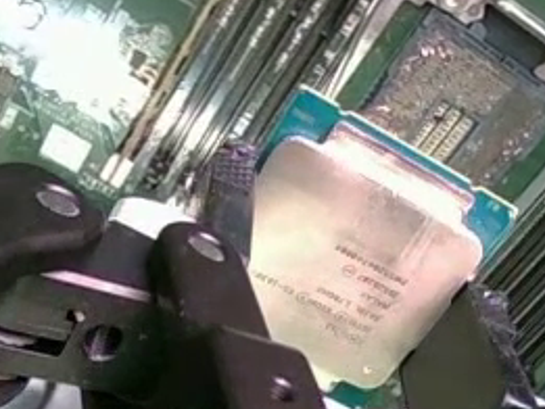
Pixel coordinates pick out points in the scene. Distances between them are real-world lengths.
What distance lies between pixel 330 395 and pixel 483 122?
12.2cm

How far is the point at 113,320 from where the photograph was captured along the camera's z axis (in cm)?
10.3

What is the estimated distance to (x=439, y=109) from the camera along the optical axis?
0.25 meters

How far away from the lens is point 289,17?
0.24 m

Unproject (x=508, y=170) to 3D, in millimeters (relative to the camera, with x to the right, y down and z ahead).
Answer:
(73, -10, 259)

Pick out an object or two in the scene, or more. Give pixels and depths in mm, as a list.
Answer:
- socket (483, 84): 248 mm
- cpu (351, 238): 144 mm

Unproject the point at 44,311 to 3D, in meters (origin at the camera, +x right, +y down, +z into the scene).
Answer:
(-0.027, 0.013, 0.099)

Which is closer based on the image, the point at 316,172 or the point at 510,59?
the point at 316,172

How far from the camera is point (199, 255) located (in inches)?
4.25

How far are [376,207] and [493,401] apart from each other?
1.49 inches

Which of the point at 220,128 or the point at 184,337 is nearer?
the point at 184,337

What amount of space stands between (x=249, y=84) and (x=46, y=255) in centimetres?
16.1

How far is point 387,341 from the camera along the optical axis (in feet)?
0.50

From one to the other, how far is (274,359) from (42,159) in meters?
0.20

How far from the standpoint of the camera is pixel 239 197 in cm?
13.3

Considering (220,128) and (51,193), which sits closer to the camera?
(51,193)

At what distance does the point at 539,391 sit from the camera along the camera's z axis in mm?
293

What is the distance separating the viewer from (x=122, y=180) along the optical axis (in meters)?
0.25
